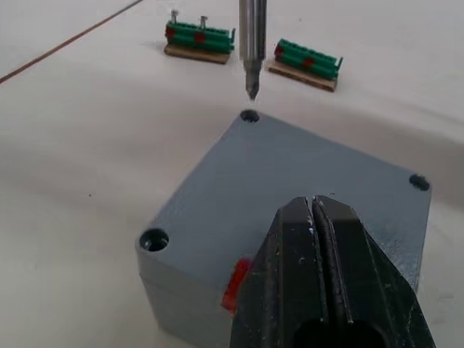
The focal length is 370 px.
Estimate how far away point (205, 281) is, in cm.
10.0
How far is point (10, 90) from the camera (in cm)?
21.4
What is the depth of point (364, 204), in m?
0.125
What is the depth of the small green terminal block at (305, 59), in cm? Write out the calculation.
Real size ≈ 5.0 cm
Edge pixels: (275, 50), (339, 70)
Size in the image = √((339 − 275)² + (70 − 50)²) = 67 px
Distance from the camera = focal length × real size ÷ size in the image = 370 × 5.0 ÷ 67 = 27.6 cm
